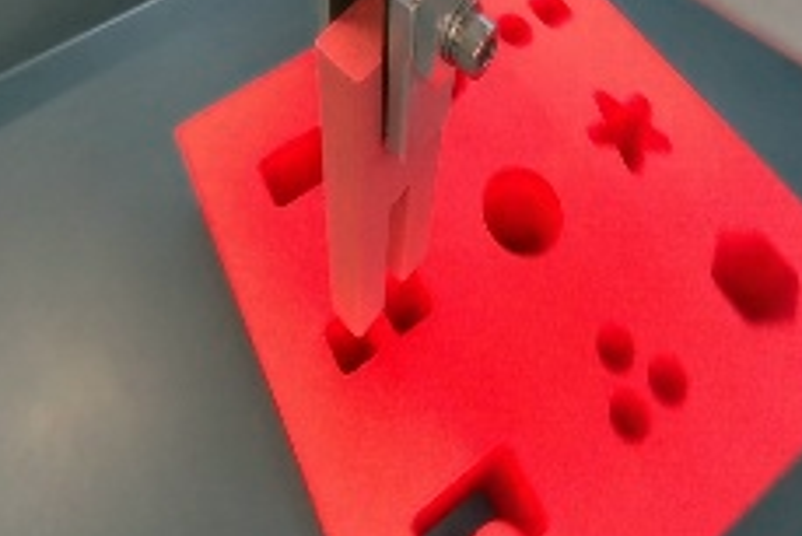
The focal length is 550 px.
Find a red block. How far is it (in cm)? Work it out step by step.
Location: (600, 359)
Endpoints: (279, 404), (798, 204)
Apparent size = sqrt((798 - 279)^2 + (404 - 204)^2) = 556 px
Physical size ≈ 23.1 cm
Depth = focal length * physical size / apparent size = 550 * 23.1 / 556 = 22.9 cm
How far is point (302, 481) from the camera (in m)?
0.24
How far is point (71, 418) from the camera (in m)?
0.25
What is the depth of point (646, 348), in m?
0.21
